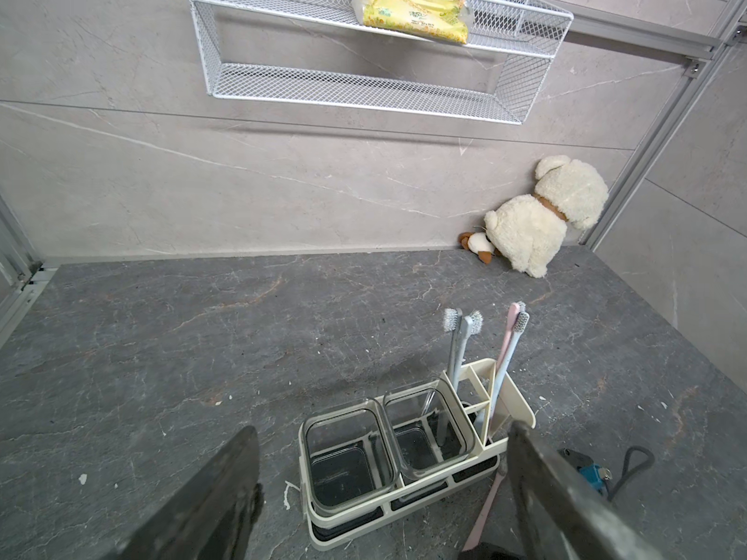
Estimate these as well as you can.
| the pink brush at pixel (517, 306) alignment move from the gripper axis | Right 142 mm, down 98 mm. |
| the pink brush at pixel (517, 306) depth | 336 mm. |
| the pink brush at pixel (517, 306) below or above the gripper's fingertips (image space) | Above. |
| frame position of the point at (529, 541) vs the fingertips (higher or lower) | Lower. |
